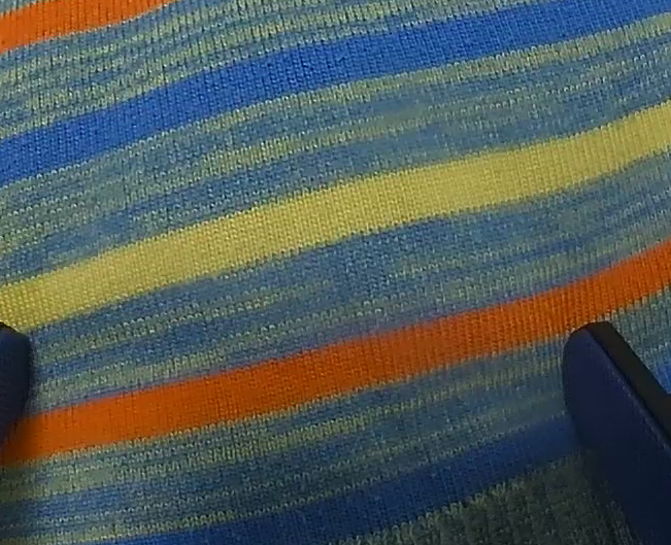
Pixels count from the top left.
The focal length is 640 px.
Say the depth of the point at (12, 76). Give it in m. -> 0.106 m, roughly.
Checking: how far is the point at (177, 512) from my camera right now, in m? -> The camera is 0.092 m from the point at (177, 512).
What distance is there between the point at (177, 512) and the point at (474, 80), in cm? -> approx 8.6 cm
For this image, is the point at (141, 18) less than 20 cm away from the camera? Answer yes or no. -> yes
